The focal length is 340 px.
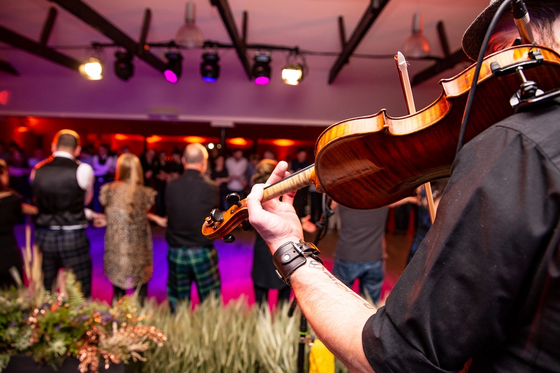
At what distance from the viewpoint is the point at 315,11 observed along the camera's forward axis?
548 centimetres

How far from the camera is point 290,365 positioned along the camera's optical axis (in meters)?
1.83

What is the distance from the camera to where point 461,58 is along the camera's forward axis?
17.6 feet

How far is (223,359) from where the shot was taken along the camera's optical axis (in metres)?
1.88

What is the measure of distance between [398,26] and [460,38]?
1360mm

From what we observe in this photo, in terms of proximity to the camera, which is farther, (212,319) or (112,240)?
(112,240)

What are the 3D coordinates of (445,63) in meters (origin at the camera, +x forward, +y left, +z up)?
(5.92, -2.94, 2.18)

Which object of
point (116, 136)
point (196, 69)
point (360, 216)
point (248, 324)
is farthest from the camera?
point (116, 136)

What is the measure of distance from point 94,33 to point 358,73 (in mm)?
5671

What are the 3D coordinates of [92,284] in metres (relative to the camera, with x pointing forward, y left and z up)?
(4.22, 2.35, -1.23)

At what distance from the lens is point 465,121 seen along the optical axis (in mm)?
619

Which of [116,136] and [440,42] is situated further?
[116,136]

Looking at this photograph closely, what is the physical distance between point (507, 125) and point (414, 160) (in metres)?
0.32

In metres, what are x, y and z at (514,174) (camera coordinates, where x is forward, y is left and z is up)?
(0.51, -0.36, 0.02)

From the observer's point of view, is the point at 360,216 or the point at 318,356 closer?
the point at 318,356

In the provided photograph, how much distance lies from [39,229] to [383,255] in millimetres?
3337

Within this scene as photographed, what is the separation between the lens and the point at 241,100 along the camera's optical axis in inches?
327

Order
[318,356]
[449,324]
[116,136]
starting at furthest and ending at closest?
[116,136] → [318,356] → [449,324]

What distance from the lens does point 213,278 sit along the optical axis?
10.7ft

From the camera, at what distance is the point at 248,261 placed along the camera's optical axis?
18.1 feet

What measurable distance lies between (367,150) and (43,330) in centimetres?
191

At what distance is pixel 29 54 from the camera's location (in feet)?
26.9

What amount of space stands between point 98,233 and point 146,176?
2.12 metres
